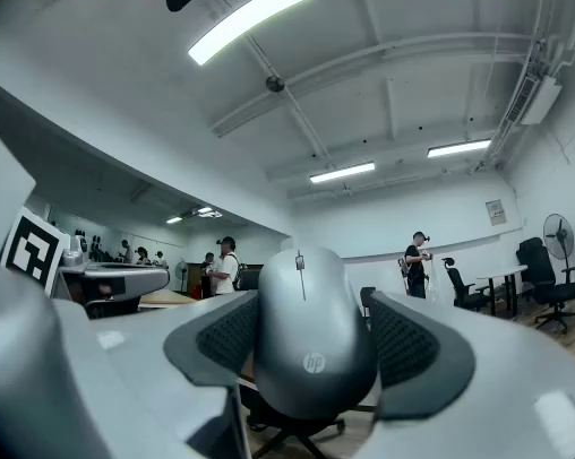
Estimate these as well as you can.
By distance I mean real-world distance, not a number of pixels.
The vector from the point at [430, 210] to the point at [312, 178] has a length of 9.7 ft.
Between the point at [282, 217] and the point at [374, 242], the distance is 8.0 ft.
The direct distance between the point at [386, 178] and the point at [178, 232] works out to 24.8 ft.
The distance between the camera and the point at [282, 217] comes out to 14.8 ft.
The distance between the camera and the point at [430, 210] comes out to 10.5 ft.
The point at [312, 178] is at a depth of 10.3 ft.
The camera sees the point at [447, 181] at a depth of 9.9 ft.
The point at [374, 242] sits 12.7 ft from the camera.
